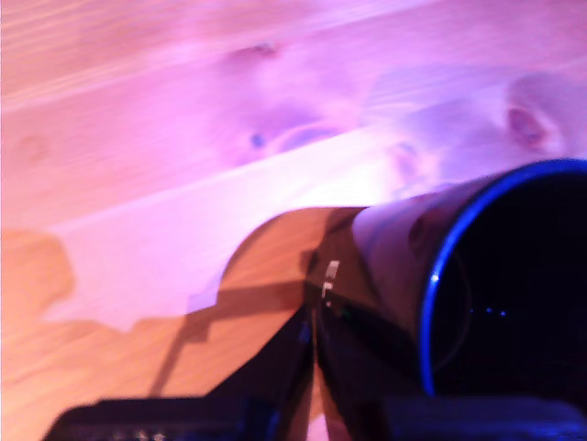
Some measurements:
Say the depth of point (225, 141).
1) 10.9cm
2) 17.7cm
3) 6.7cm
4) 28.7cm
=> 2)
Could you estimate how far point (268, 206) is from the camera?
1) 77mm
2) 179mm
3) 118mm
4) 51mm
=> 2)
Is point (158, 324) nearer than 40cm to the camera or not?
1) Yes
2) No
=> 1)
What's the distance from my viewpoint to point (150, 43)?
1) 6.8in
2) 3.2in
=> 1)
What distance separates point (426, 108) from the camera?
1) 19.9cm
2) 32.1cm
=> 1)
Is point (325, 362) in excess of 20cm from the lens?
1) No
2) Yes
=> 1)
